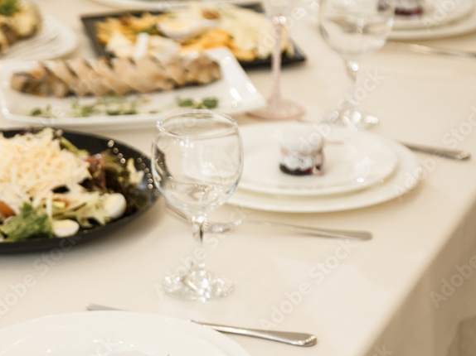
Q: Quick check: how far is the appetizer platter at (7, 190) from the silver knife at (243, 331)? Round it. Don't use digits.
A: Thirty-four centimetres.
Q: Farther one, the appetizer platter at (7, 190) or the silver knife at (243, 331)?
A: The appetizer platter.
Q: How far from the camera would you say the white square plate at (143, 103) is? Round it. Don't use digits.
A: One hundred seventy-one centimetres.
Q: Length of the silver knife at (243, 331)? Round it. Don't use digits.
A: Twenty-one centimetres.
